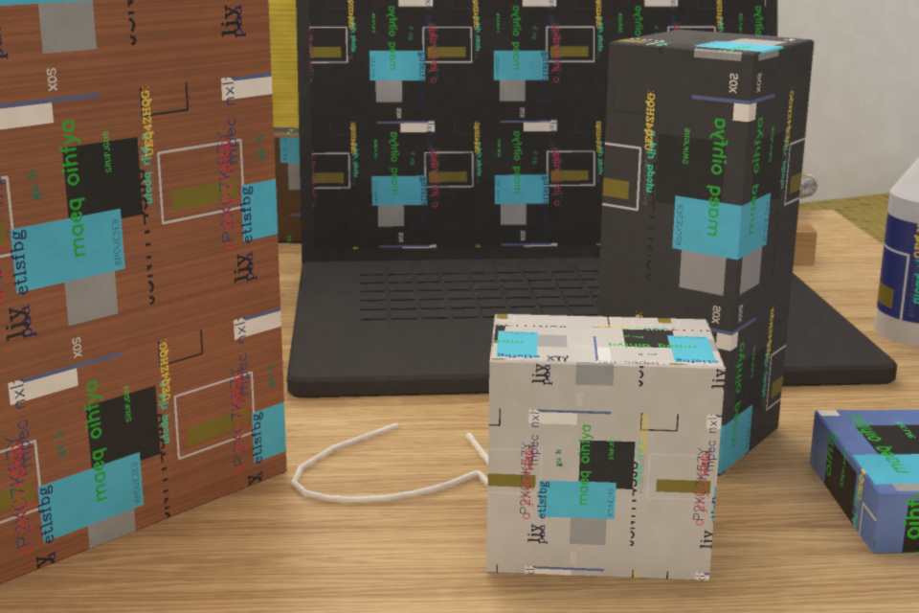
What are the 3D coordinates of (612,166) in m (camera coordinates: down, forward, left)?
(-0.066, 0.593, -0.072)

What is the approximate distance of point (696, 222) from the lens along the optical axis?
57.4 centimetres

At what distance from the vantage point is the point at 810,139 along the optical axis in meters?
4.924

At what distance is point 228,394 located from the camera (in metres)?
0.565

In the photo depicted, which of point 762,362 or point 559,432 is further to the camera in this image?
point 762,362

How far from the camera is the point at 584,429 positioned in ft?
1.613

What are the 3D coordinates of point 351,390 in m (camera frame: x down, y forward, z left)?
(0.046, 0.689, 0.059)

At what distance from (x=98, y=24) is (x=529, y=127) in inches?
18.30

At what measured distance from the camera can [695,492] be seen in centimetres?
49.7

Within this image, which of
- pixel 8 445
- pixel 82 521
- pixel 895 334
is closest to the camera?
pixel 8 445

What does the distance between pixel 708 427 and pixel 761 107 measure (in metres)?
0.155

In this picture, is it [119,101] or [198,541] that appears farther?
[198,541]

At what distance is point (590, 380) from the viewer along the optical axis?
0.485 metres

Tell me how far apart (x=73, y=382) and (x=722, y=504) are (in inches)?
11.36

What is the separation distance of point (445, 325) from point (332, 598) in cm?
29.7

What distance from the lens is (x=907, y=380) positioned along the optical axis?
0.722m

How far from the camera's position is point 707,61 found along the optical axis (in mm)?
552

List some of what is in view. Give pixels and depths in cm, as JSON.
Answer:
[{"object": "box", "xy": [603, 446], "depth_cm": 49.4}]
